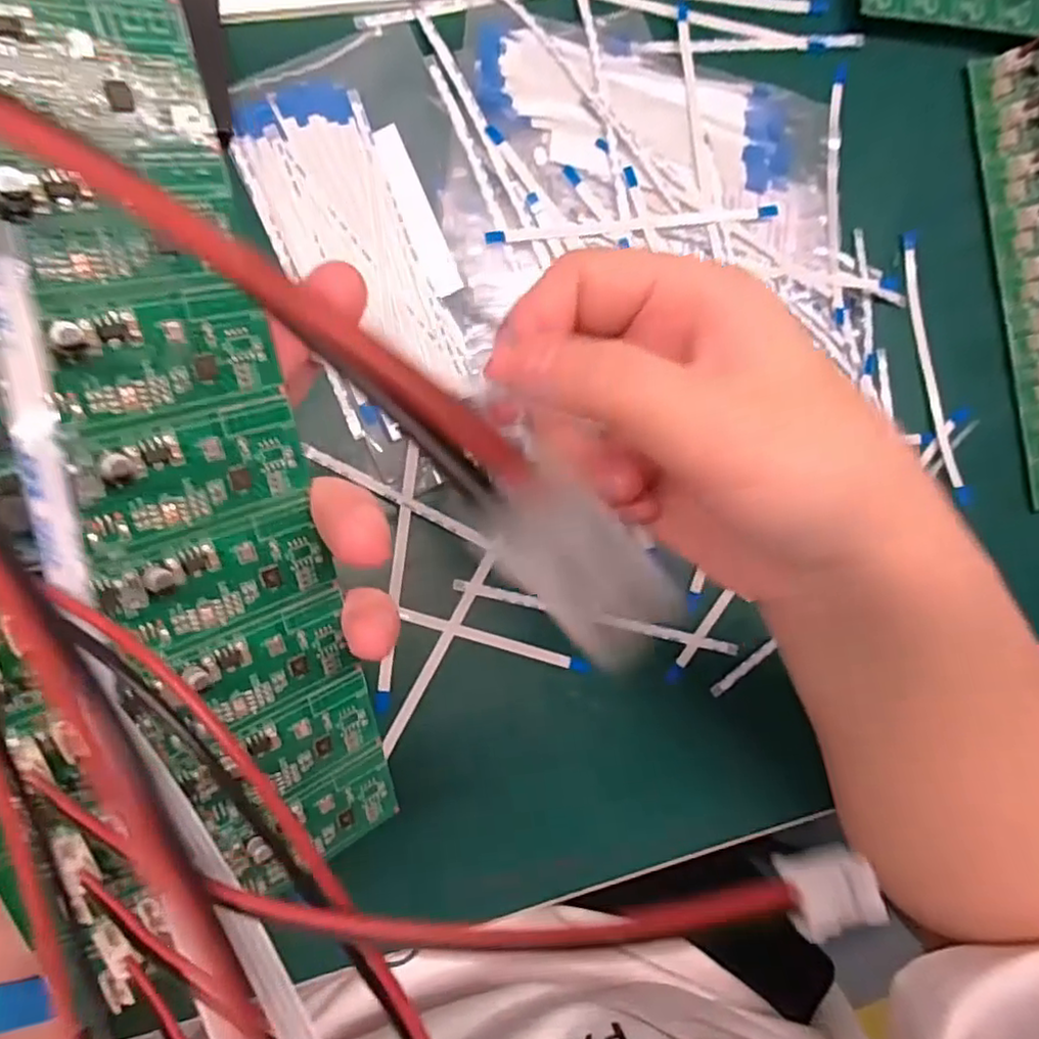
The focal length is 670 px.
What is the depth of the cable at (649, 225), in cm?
25.8
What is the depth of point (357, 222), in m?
0.24
